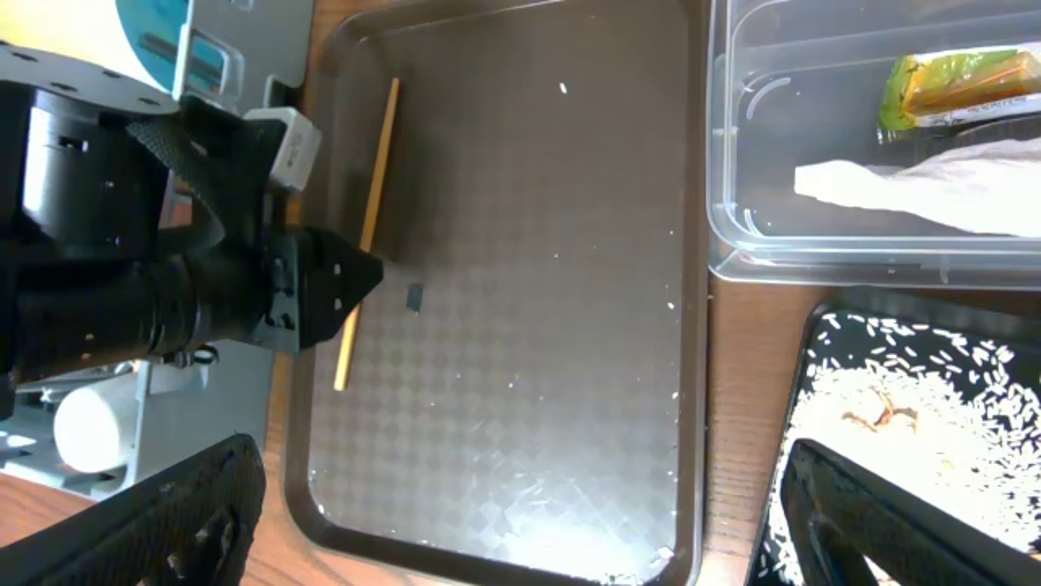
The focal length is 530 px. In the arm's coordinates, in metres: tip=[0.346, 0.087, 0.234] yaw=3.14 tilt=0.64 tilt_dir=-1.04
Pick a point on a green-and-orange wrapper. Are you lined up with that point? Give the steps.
Green-and-orange wrapper: pixel (962, 85)
Going straight down, the gripper lands at: (658, 393)
Offset right in the image ≈ 0.150 m
Offset up in the image ≈ 0.153 m
Image right, in the arm's axes = (cos(yaw), sin(yaw)) = (cos(3.14), sin(3.14)) = (-1.000, 0.002)
Image up, in the arm's axes = (-sin(yaw), cos(yaw)) = (-0.002, -1.000)
Move = offset right × image right + offset up × image up = 0.150 × (-1.000, 0.002) + 0.153 × (-0.002, -1.000) = (-0.150, -0.153) m
New position = tip + move = (0.346, 0.087) + (-0.150, -0.153) = (0.196, -0.066) m
Distance to move = √((-0.150)² + (-0.153)²) = 0.214 m
Lined up (within 0.02 m)? 0.214 ≥ 0.02, so no
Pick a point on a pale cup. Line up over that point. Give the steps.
Pale cup: pixel (85, 427)
Going straight down, the gripper lands at: (658, 393)
Offset right in the image ≈ -0.357 m
Offset up in the image ≈ -0.028 m
Image right, in the arm's axes = (cos(yaw), sin(yaw)) = (cos(3.14), sin(3.14)) = (-1.000, 0.002)
Image up, in the arm's axes = (-sin(yaw), cos(yaw)) = (-0.002, -1.000)
Move = offset right × image right + offset up × image up = -0.357 × (-1.000, 0.002) + (-0.028) × (-0.002, -1.000) = (0.357, 0.027) m
New position = tip + move = (0.346, 0.087) + (0.357, 0.027) = (0.703, 0.114) m
Distance to move = √(0.357² + 0.027²) = 0.358 m
Lined up before the move (within 0.02 m)? 0.358 ≥ 0.02, so no
